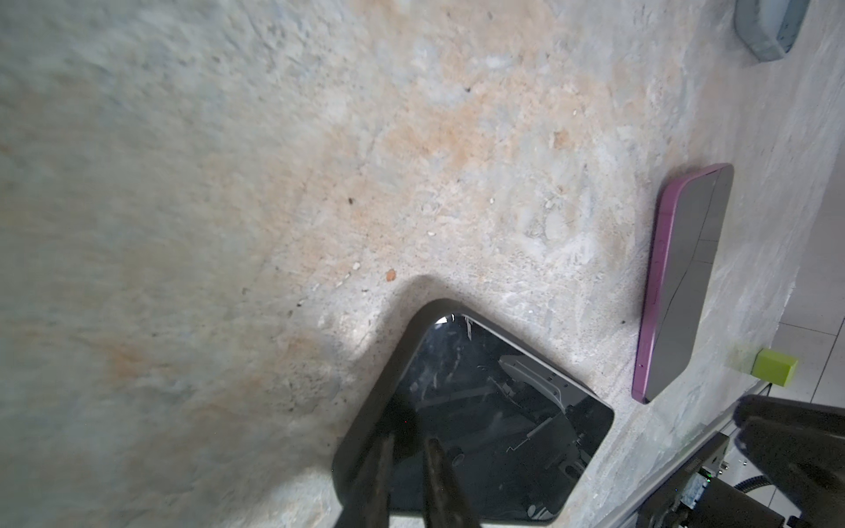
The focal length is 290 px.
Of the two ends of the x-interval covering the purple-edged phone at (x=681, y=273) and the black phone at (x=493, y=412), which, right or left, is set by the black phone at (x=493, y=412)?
Left
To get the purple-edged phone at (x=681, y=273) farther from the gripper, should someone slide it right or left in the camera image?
Right
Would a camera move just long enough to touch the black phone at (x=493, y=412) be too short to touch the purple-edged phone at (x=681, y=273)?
Yes
